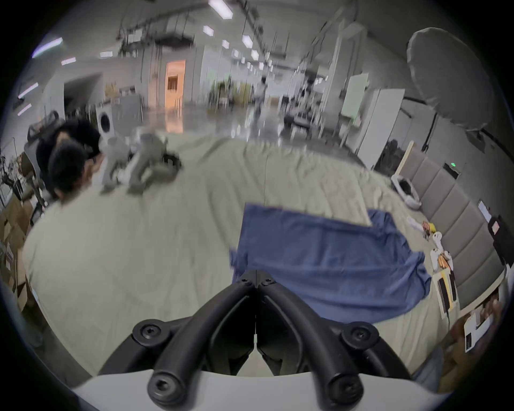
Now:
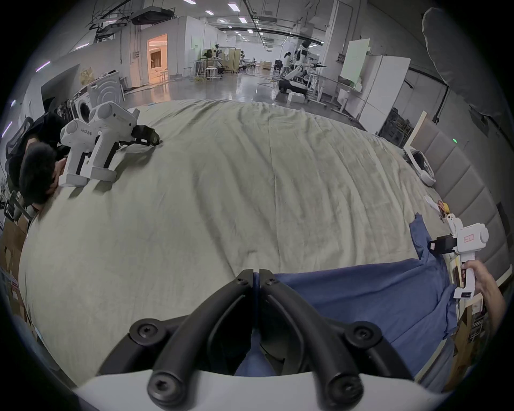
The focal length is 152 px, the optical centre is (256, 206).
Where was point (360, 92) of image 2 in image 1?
[359, 126]
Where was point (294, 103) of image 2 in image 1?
[296, 139]
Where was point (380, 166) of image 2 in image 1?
[360, 194]
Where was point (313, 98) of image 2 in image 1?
[315, 133]
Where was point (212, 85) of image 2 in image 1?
[223, 117]
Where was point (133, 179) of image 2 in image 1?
[162, 191]
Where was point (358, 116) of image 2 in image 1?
[357, 150]
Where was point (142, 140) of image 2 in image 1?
[168, 162]
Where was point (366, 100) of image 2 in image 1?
[364, 134]
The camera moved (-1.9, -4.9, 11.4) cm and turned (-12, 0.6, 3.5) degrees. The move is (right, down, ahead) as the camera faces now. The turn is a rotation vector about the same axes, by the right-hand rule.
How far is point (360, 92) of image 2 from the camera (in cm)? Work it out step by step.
Match in image 1: (359, 126)
Lens distortion: too large to triangulate
Depth ≈ 218.5 cm
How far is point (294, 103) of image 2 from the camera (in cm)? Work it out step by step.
Match in image 1: (296, 139)
Lens distortion: too large to triangulate
Depth ≈ 255.7 cm
